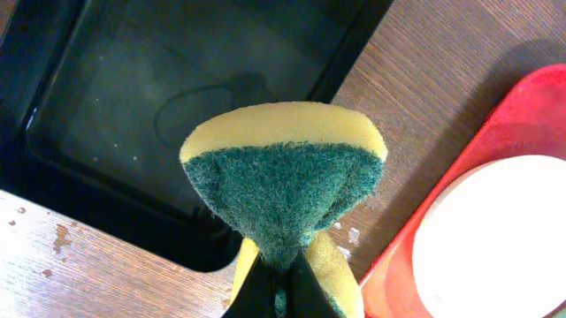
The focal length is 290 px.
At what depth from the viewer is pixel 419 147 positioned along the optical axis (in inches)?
10.12

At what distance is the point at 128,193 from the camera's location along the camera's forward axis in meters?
0.233

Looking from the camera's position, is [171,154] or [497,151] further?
[497,151]

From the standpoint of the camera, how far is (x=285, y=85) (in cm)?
22.8

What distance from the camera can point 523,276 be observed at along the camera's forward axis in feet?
1.004

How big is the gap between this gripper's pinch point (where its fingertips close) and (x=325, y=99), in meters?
0.163

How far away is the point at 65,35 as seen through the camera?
0.643ft

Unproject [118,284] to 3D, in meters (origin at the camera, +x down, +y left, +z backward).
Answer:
(0.111, 0.146, -0.253)

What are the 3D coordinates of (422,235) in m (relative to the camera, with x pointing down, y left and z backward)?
(0.073, -0.134, -0.276)

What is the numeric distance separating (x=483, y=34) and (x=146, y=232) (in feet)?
1.053

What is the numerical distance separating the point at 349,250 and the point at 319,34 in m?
0.195

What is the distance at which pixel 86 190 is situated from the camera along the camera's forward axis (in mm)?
223

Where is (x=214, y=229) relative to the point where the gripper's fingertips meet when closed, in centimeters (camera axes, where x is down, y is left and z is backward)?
(2.6, 5.9, -15.4)

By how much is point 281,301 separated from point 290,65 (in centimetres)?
18.8

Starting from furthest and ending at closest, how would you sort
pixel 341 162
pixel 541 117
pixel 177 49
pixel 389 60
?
pixel 541 117
pixel 389 60
pixel 177 49
pixel 341 162

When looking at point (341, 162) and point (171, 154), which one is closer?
point (341, 162)

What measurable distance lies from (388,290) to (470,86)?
209mm

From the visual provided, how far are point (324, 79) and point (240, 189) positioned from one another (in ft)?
0.586

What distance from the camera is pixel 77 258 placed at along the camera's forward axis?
24.2 cm

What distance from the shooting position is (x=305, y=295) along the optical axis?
63 millimetres

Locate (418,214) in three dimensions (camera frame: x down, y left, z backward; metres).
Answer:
(0.051, -0.127, -0.269)

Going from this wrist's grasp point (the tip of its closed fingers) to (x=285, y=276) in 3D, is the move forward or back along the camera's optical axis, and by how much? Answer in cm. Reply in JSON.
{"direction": "back", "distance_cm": 2.1}

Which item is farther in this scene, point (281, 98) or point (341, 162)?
point (281, 98)

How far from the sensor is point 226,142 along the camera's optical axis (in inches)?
2.70

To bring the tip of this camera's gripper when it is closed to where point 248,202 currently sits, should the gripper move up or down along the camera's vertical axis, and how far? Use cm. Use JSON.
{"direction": "up", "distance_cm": 2.3}

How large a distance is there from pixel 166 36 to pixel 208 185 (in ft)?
0.583

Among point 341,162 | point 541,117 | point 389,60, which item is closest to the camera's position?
point 341,162
